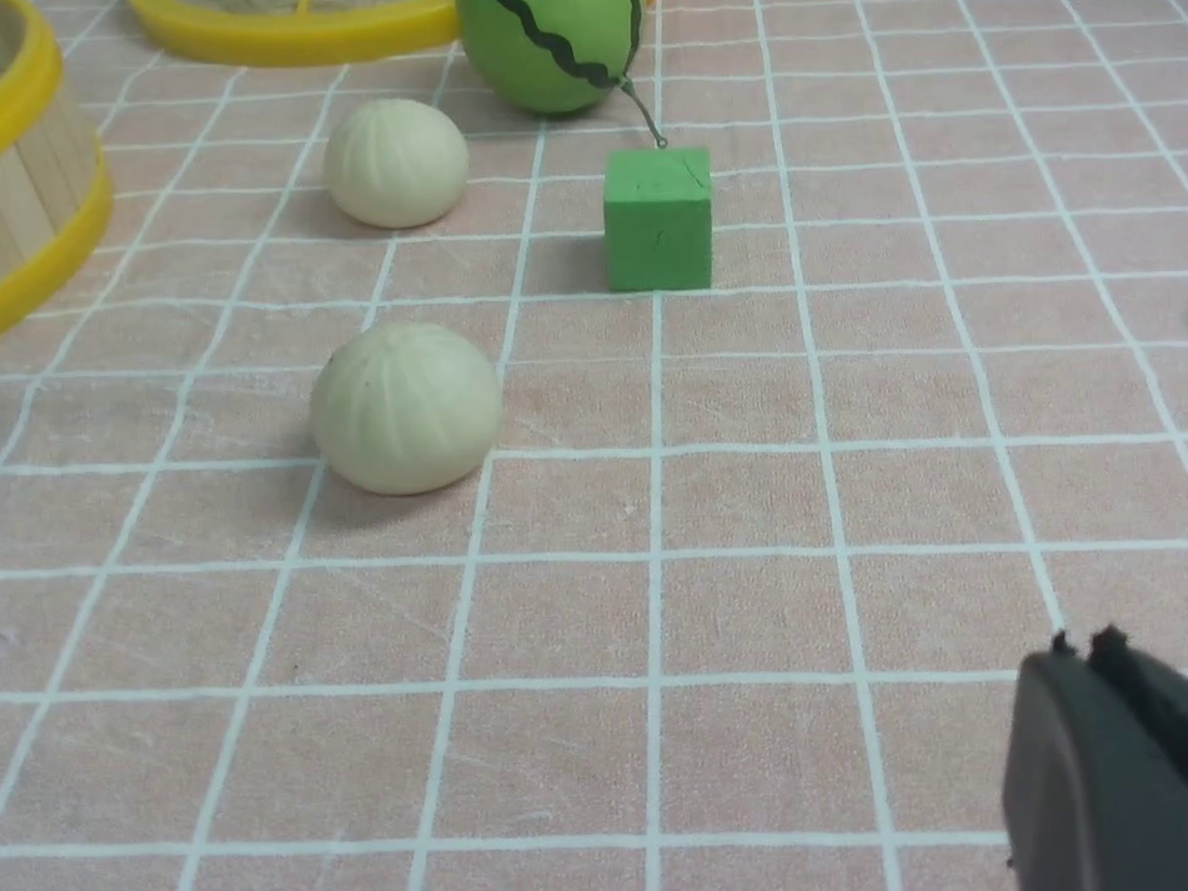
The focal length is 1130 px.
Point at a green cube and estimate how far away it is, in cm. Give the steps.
Pixel: (660, 183)
Opposite edges: (657, 149), (657, 289)
Apparent size = 289 - 149 = 140 px
True size ≈ 4.9 cm
Distance from the camera = focal length · true size / apparent size = 1130 · 4.9 / 140 = 39.5 cm
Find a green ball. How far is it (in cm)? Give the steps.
Pixel: (549, 39)
Opposite edges: (466, 53), (633, 53)
Apparent size = 633 - 466 = 167 px
True size ≈ 7.0 cm
Distance from the camera = focal length · true size / apparent size = 1130 · 7.0 / 167 = 47.4 cm
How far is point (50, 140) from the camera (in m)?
0.414
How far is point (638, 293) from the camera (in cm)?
39.7
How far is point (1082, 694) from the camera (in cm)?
9.9
